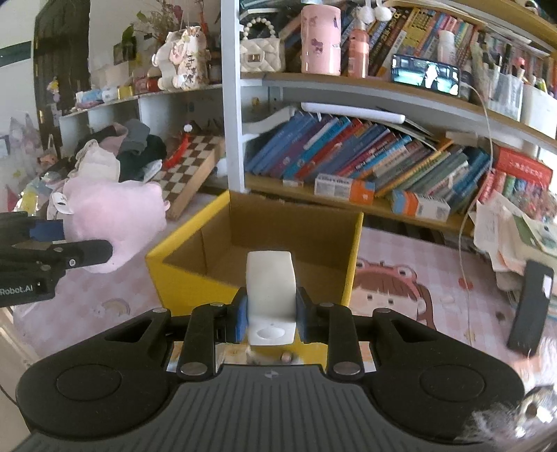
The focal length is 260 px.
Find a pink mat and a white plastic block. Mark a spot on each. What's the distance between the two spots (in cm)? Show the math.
Pink mat: at (417, 271), depth ~ 43.6 cm
White plastic block: at (269, 288), depth ~ 13.4 cm
Gap across the image ~ 28.7 cm
Depth gap = 43.6 - 13.4 = 30.2 cm
Total distance = sqrt(gap across the image**2 + depth gap**2) = sqrt(28.7**2 + 30.2**2) = 41.7 cm
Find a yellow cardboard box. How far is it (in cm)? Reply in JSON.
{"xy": [334, 239], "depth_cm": 41.7}
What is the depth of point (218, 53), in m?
0.598
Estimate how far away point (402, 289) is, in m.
0.399
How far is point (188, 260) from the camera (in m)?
0.372
